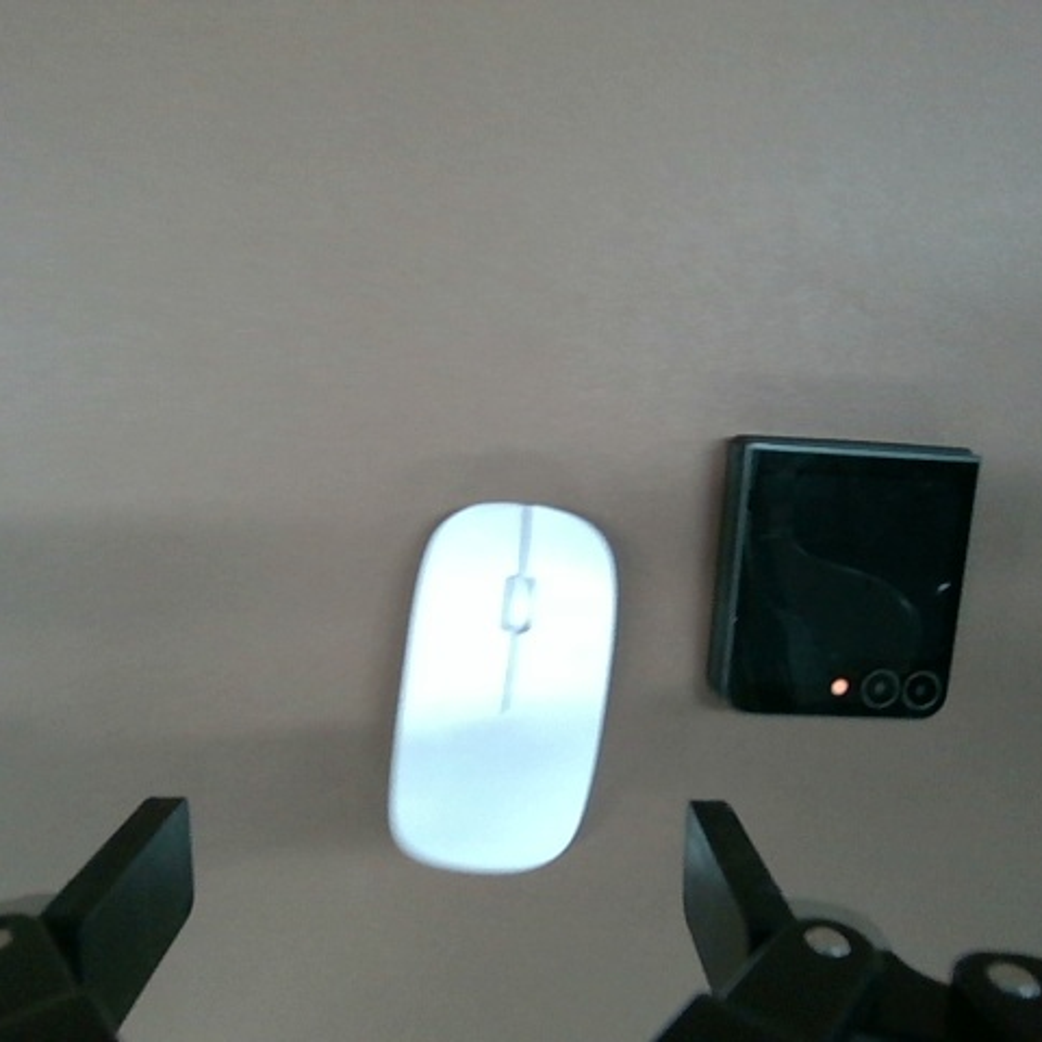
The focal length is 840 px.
<question>With the camera turning rightward, would whatever is at the centre of the current view leave the shot later or earlier than the phone?
a: earlier
b: later</question>
<answer>a</answer>
<question>If the phone were pushed to the right in the image, would it end up nearer the photo's centre?
a: yes
b: no</question>
<answer>b</answer>
